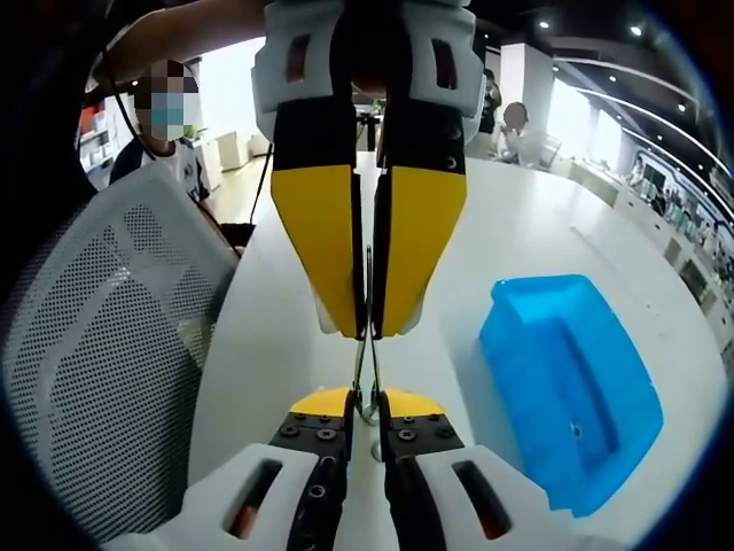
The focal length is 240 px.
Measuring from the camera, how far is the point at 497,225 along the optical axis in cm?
32.6

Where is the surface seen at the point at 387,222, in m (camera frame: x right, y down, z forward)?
(0.004, -0.015, 0.059)

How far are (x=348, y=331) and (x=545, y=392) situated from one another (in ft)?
0.38

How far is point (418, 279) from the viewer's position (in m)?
0.06

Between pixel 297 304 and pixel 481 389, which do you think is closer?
pixel 481 389

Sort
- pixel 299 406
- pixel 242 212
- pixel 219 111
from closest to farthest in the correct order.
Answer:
pixel 299 406, pixel 242 212, pixel 219 111

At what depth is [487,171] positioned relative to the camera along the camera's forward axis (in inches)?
22.59

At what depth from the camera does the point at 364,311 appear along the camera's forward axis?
6.7 cm

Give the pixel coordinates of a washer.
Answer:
(574,432)

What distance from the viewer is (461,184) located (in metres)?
0.06

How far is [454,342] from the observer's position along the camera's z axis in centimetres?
17.8

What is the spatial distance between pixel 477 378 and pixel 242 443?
167 millimetres

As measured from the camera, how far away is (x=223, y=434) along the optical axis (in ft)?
0.38

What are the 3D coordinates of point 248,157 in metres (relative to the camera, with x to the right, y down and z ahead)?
(-2.151, -2.154, 3.486)

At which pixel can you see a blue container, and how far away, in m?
(539, 333), 0.175 m

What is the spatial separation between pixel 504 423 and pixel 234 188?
3.19 metres

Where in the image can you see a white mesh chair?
[104,346]

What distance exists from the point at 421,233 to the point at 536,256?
29.8 cm

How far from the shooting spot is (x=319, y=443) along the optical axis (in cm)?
6.2

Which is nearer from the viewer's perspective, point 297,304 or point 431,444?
point 431,444
